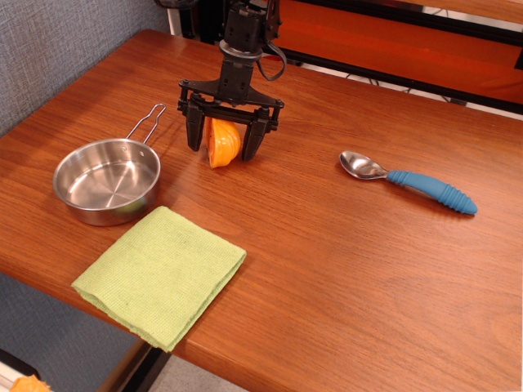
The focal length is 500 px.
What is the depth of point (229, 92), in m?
0.468
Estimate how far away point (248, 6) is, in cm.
44.4
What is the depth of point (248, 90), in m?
0.467
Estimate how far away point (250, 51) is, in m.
0.441
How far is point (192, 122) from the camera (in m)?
0.483
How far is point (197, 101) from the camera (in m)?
0.480
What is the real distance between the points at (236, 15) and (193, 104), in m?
0.093
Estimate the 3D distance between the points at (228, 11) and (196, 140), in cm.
12.7
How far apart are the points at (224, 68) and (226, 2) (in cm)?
5.7
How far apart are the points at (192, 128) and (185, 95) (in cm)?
3.2
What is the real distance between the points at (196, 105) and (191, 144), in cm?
4.4
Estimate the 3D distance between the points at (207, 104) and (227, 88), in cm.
3.3
